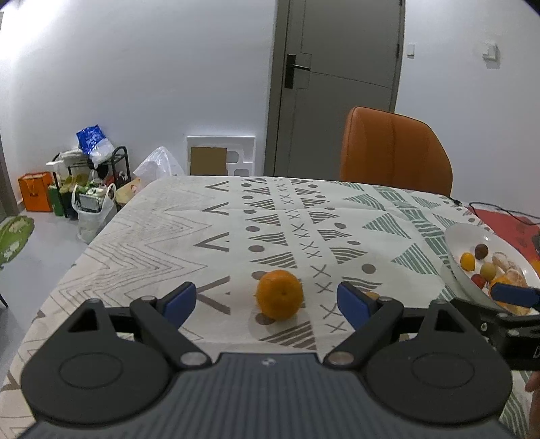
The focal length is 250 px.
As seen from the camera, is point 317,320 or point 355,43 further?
point 355,43

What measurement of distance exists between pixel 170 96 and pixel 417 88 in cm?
160.1

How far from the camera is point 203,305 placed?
0.214 meters

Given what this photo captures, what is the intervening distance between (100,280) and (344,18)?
72.01 inches

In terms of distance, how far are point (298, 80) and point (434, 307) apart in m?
1.642

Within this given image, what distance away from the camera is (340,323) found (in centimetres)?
21.2

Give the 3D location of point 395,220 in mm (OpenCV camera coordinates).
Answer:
(213, -9, 380)

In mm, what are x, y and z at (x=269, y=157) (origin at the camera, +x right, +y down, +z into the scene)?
(13, -466, 1671)

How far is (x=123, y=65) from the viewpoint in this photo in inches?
48.50

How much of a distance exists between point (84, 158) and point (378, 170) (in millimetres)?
1828

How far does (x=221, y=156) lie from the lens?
1593 millimetres

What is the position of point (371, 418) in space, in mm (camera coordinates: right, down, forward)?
(21, 40, 37)

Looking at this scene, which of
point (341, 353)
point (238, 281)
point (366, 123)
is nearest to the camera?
point (341, 353)

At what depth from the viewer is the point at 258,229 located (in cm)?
33.0

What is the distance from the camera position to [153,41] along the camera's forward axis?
1.178 metres

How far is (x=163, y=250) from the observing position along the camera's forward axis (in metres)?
0.276

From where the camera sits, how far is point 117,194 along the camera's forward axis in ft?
4.595

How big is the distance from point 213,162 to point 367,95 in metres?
1.150

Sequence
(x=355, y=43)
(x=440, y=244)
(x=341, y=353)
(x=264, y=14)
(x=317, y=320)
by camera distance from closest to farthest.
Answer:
(x=341, y=353) < (x=317, y=320) < (x=440, y=244) < (x=264, y=14) < (x=355, y=43)

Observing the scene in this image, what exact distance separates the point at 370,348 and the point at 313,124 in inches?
66.21

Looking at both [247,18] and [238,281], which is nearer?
[238,281]

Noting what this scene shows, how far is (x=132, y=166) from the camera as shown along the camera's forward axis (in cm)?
161.7

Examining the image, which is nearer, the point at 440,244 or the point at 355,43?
the point at 440,244
